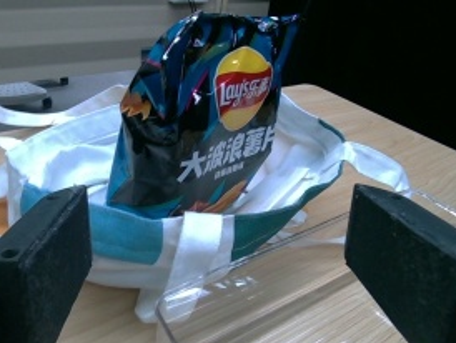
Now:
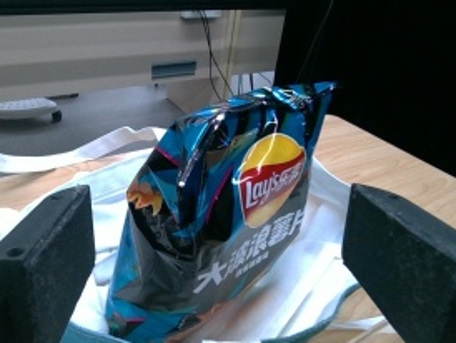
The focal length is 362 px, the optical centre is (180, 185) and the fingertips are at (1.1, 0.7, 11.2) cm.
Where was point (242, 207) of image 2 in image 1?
[217, 104]
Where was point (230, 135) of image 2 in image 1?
[205, 38]
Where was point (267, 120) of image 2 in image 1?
[237, 35]
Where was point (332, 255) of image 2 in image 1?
[301, 175]
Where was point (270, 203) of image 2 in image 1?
[242, 110]
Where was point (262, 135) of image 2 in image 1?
[233, 48]
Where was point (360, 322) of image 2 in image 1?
[329, 240]
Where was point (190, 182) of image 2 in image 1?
[172, 72]
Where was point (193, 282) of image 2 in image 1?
[177, 168]
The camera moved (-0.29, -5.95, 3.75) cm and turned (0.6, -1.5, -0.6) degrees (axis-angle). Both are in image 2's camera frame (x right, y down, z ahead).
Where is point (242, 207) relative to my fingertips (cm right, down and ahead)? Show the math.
In image 1: (217, 104)
Lens distortion: small
With the camera's turn undone = (217, 104) rotated by (-0.6, 1.5, 0.6) degrees = (227, 108)
Parallax in y = 108 - 207 = -99 px
Pixels from centre = 108 - 185 = -77 px
Depth = (focal length * move down - pixels from centre * move ahead) / parallax = (362 * (-5.95) - (-77) * 3.75) / (-99) = (-2153.9 - (-288.75)) / (-99) = -1865.15 / (-99) = 18.8 cm
Right of the camera = (x - centre x) * depth / focal length = (242 - 180) * 18.8 / 362 = 3.2 cm
Down from the camera = (y - centre y) * depth / focal length = (207 - 185) * 18.8 / 362 = 1.1 cm
From the fingertips = (right, down, depth) - fingertips = (3.2, 1.1, 18.8) - (1.1, 0.7, 11.2) = (2.1, 0.4, 7.6) cm
Between the fingers? no
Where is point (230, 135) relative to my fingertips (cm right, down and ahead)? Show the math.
In image 1: (205, 38)
Lens distortion: small
With the camera's turn undone = (205, 38) rotated by (-0.6, 1.5, 0.6) degrees = (216, 42)
Parallax in y = 42 - 135 = -93 px
Pixels from centre = 42 - 185 = -143 px
Depth = (focal length * move down - pixels from centre * move ahead) / parallax = (362 * (-5.95) - (-143) * 3.75) / (-93) = (-2153.9 - (-536.25)) / (-93) = -1617.65 / (-93) = 17.4 cm
Right of the camera = (x - centre x) * depth / focal length = (230 - 180) * 17.4 / 362 = 2.4 cm
Down from the camera = (y - centre y) * depth / focal length = (135 - 185) * 17.4 / 362 = -2.4 cm
From the fingertips = (right, down, depth) - fingertips = (2.4, -2.4, 17.4) - (1.1, 0.7, 11.2) = (1.3, -3.1, 6.2) cm
Between the fingers? no
